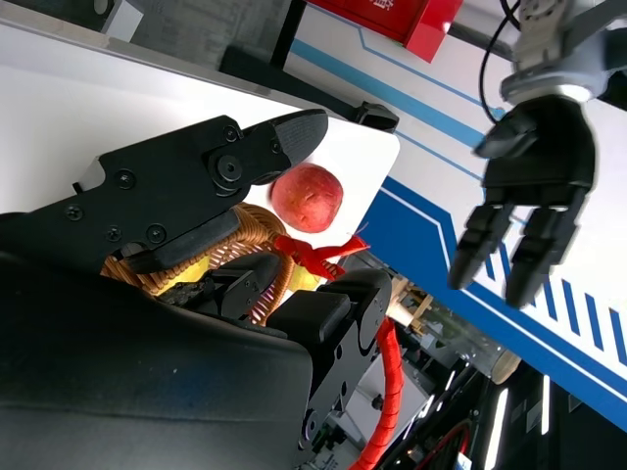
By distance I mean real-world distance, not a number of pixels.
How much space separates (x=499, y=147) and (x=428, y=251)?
1.081 metres

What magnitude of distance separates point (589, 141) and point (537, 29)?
102 mm

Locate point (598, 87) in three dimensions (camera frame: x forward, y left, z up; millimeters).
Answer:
(295, -218, 116)

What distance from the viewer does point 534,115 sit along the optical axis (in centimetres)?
31.1

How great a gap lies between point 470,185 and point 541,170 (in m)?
0.973

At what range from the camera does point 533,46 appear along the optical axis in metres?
0.309

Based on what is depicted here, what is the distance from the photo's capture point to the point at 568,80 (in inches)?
11.53

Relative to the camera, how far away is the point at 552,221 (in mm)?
295

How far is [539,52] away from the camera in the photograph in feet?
0.996

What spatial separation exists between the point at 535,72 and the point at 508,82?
0.078 ft

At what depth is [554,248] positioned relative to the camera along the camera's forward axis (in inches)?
11.62

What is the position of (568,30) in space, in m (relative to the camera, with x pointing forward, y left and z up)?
(0.286, -0.189, 0.155)

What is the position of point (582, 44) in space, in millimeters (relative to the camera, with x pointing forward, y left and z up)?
(283, -197, 143)

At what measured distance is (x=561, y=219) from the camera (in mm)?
291

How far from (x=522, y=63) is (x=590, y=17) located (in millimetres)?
51

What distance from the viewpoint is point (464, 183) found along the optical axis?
1.233 metres

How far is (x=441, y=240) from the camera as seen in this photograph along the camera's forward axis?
131.2 centimetres
